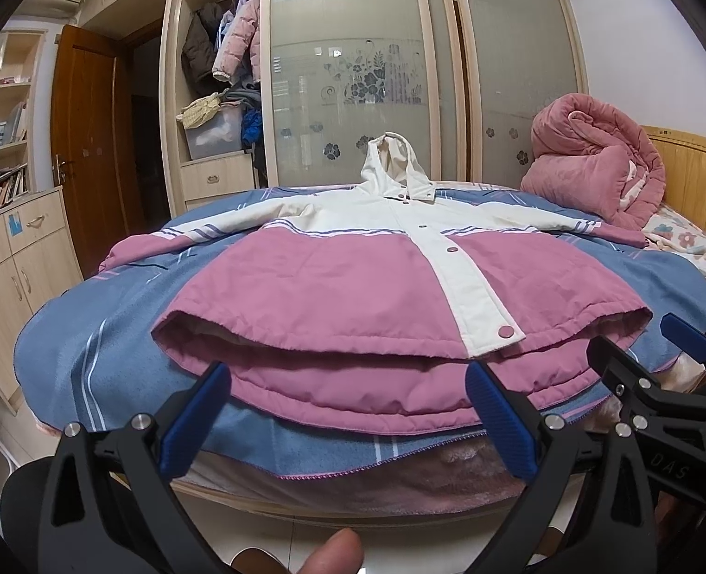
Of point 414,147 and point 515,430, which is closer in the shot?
point 515,430

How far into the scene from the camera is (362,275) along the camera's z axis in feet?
0.90

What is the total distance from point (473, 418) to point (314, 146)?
4.061 feet

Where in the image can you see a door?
[92,157]

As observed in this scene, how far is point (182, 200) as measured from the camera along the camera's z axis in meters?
1.27

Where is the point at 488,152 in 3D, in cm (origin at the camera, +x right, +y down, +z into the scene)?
(65.4, -63.9, 115.0)

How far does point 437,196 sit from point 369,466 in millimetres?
688

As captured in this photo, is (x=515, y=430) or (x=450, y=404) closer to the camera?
(x=515, y=430)

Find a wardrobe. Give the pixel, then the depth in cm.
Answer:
(346, 87), 102.9 cm

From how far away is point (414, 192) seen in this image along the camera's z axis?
67.5cm

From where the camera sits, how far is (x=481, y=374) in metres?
0.10

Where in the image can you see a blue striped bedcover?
[97,357]

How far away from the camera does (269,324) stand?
20.8 cm

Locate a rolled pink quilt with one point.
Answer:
(587,167)

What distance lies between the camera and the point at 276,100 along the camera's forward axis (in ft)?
3.42

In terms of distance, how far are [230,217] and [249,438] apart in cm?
37.4

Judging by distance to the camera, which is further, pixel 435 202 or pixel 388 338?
pixel 435 202

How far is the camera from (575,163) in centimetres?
70.1

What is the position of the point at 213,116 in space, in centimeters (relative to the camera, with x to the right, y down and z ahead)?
(-68.5, -84.0, 110.0)

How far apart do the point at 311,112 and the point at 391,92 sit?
370 millimetres

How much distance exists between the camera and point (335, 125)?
1.11 meters
